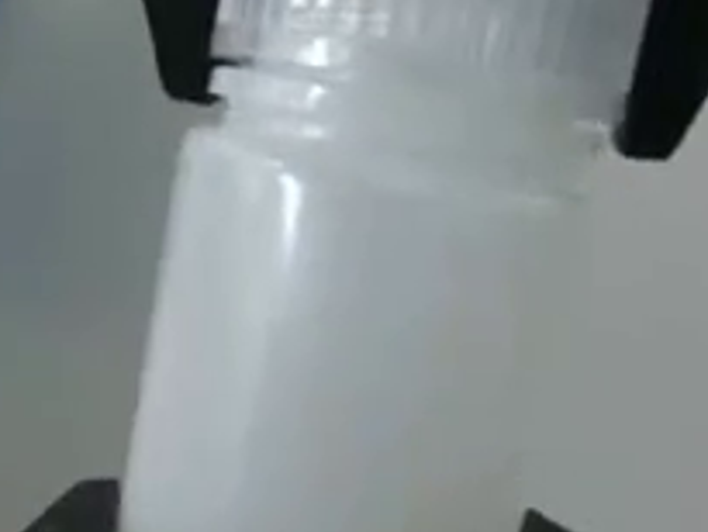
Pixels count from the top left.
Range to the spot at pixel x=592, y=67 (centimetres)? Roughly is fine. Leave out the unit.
8
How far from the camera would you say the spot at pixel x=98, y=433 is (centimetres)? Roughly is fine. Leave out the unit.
28
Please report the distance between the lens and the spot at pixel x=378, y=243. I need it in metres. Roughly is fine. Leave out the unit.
0.07
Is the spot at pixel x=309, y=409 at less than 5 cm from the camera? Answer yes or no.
no
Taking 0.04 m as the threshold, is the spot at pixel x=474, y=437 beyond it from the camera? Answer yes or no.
yes
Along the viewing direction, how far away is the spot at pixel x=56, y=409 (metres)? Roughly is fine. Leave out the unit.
0.29
